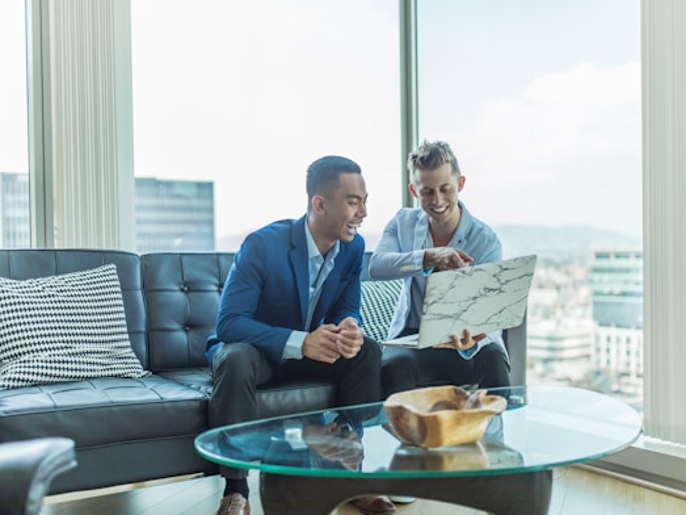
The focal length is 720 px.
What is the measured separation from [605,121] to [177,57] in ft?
6.23

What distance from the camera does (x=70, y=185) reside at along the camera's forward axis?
3014 mm

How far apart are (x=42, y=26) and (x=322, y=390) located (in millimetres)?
1968

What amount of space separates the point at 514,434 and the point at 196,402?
3.08 ft

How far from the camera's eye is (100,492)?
99.9 inches

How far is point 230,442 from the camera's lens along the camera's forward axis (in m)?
1.54

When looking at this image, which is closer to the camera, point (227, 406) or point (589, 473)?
point (227, 406)

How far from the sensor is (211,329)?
2760mm

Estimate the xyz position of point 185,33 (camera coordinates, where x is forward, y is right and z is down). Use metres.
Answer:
(3.36, -0.72, -1.03)

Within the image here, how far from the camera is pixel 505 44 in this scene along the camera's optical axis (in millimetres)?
3263

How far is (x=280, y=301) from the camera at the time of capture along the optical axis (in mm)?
2359

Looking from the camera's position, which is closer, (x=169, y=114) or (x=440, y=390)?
(x=440, y=390)

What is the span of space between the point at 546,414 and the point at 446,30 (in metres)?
2.35

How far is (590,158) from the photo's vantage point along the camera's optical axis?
2.87 meters

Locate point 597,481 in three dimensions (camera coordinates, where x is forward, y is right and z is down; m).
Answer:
(2.56, 0.91, 0.80)

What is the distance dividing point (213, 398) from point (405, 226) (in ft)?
3.10

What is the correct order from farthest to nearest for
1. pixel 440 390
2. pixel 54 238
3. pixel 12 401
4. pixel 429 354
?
1. pixel 54 238
2. pixel 429 354
3. pixel 12 401
4. pixel 440 390

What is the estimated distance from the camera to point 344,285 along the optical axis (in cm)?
247

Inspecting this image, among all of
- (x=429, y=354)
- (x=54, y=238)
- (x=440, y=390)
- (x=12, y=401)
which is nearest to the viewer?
(x=440, y=390)

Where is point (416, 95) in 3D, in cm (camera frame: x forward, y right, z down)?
(382, 39, -85)

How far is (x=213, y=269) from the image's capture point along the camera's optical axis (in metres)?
2.83

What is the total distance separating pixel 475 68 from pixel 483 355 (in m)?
1.63

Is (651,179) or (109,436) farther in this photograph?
(651,179)
